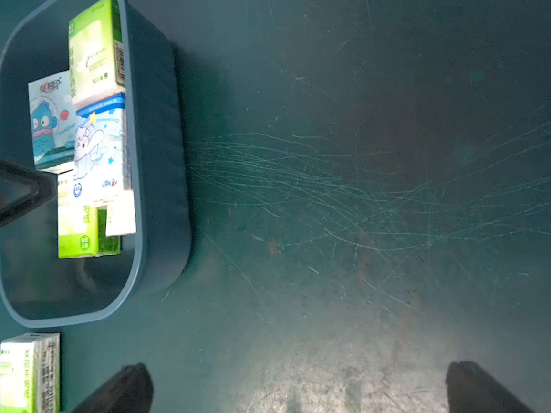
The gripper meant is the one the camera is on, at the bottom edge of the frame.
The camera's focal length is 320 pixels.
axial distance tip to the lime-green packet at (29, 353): 148mm
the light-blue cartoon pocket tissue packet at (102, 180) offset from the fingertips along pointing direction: 162mm
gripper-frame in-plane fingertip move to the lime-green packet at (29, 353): 249mm left, then 163mm down
